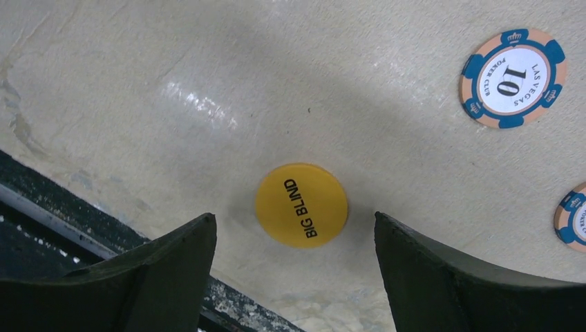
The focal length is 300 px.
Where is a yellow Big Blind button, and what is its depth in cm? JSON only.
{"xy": [302, 202], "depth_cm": 15.4}
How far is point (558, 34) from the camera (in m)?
0.12
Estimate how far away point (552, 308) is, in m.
0.05
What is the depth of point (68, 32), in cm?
14.0
